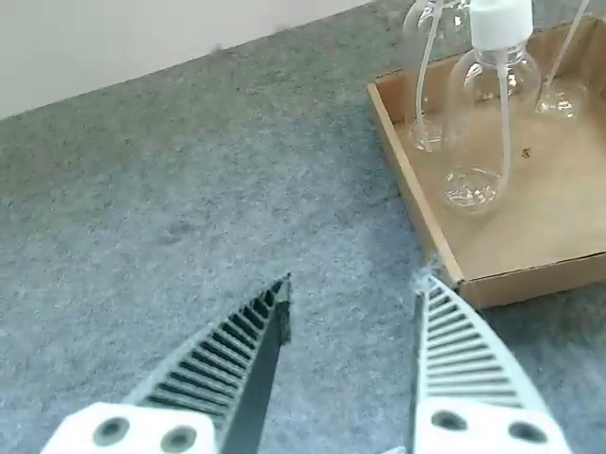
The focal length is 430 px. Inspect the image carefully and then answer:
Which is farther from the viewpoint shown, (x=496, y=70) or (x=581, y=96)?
(x=581, y=96)

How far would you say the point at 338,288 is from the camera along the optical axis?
0.813 feet

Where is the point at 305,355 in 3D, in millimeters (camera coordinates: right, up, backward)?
(2, -70, -231)

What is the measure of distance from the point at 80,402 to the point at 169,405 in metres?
0.20

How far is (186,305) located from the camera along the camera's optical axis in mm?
263

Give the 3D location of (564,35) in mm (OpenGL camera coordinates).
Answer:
(163, 118, -265)

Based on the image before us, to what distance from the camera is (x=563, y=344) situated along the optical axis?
0.21 meters

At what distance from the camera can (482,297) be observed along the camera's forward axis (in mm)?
209

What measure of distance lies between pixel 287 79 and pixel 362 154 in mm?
110

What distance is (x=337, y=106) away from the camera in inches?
13.02

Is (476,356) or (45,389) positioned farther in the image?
(45,389)

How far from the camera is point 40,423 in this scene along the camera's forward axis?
0.24m

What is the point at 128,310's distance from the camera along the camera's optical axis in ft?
0.88

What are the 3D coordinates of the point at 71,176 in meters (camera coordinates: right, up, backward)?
(-0.188, 0.041, -0.351)

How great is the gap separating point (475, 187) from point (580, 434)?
0.14m

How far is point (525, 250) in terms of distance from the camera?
0.773 ft

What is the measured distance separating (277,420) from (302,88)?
9.87 inches

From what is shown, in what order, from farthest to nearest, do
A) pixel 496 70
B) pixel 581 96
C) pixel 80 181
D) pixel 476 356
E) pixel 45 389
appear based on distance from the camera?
pixel 80 181 > pixel 581 96 > pixel 45 389 > pixel 496 70 > pixel 476 356

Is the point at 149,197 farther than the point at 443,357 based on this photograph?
Yes

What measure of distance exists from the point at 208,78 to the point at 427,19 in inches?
8.69

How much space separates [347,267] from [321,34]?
23.7 centimetres

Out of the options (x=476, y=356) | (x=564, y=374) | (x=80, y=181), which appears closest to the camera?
(x=476, y=356)

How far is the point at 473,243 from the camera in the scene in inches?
9.60
